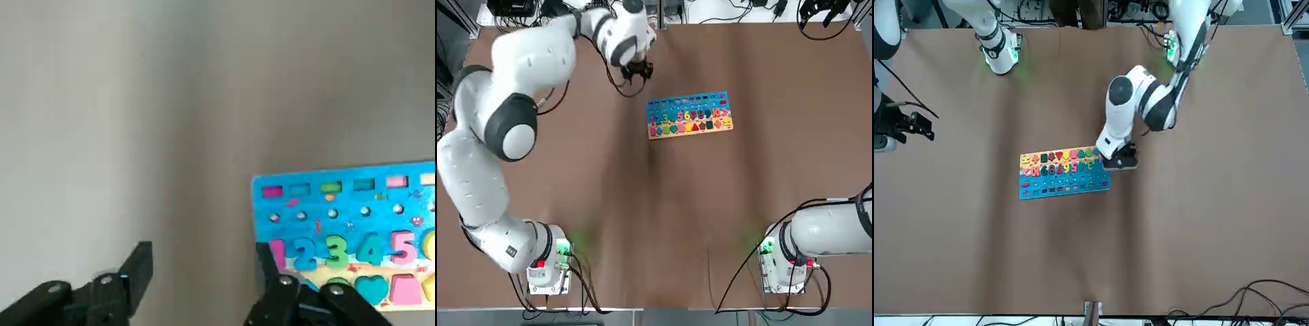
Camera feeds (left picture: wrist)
How far must the jaws travel forward to reach the level of the toy board at (346, 237)?
[a] 103 mm
[b] 163 mm
Answer: b
Relative to the hand, does the toy board at (346, 237) fall on the left or right?
[a] right
[b] left
Answer: a
